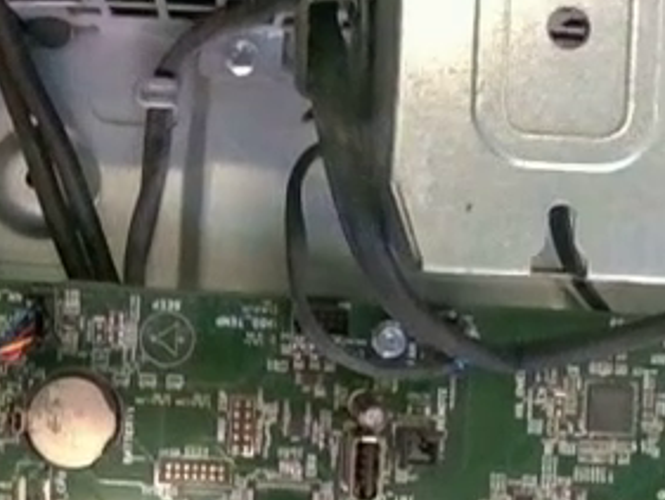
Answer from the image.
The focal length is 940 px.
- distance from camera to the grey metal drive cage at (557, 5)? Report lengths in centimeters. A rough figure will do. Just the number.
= 14
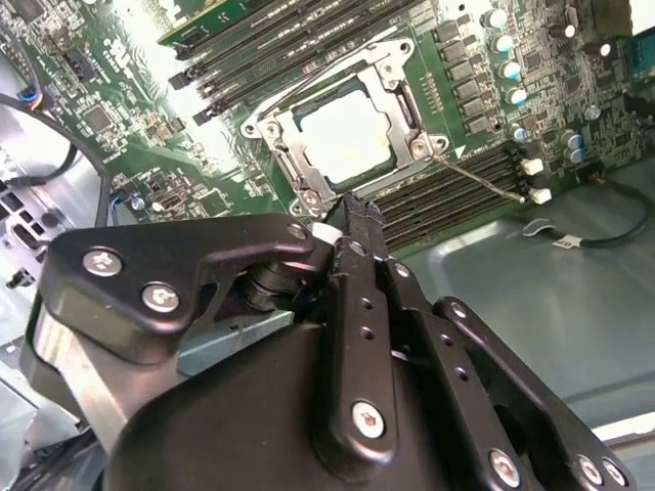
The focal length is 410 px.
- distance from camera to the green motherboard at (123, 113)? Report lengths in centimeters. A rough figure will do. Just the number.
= 23
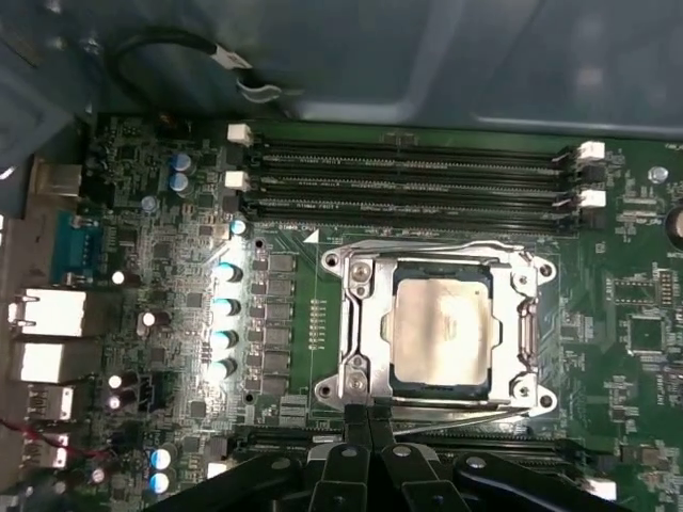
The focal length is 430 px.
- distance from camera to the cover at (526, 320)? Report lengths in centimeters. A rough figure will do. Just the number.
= 18
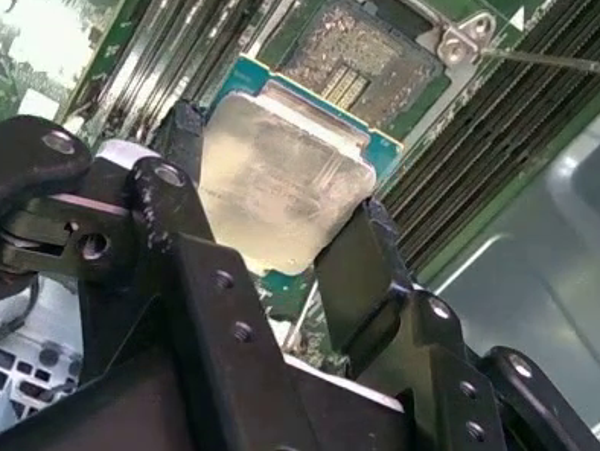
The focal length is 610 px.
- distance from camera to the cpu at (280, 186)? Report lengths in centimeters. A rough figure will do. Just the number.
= 14
